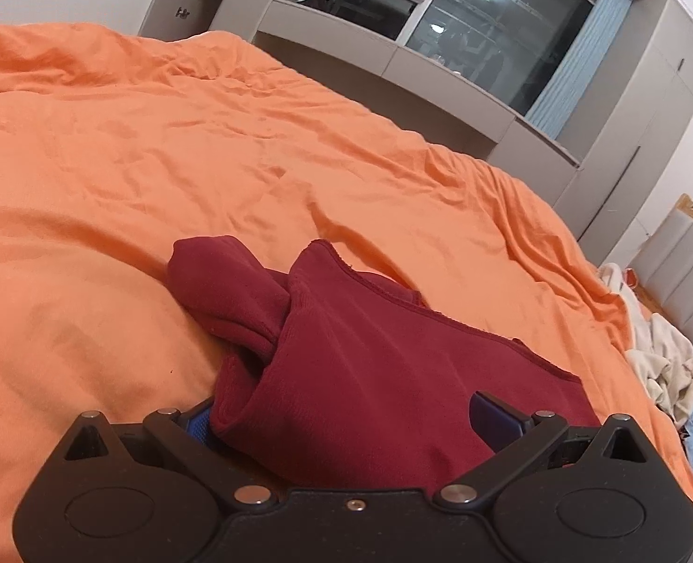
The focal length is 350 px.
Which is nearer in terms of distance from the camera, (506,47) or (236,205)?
(236,205)

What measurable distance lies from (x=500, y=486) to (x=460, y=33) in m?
2.788

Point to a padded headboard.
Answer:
(690, 267)

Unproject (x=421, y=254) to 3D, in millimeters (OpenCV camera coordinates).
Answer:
(108, -40, 500)

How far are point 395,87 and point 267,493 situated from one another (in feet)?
6.258

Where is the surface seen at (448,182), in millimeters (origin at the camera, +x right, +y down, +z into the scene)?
(252, -250, 831)

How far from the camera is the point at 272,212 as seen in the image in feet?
1.330

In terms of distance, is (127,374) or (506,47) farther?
(506,47)

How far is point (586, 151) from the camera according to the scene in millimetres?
1545

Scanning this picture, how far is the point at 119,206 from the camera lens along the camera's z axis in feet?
0.897

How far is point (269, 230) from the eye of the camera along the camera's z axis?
0.378m

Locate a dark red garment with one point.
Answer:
(376, 375)

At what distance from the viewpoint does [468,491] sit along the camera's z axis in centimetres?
5.7

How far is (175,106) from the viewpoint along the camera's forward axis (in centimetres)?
53.7

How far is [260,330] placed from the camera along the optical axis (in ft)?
0.494

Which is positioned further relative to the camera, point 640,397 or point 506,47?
point 506,47

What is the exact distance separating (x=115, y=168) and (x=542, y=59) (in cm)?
288.0

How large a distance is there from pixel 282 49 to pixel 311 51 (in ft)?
0.524

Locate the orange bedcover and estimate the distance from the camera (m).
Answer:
(165, 150), 0.374 m

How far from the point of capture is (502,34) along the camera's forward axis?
1.937 metres
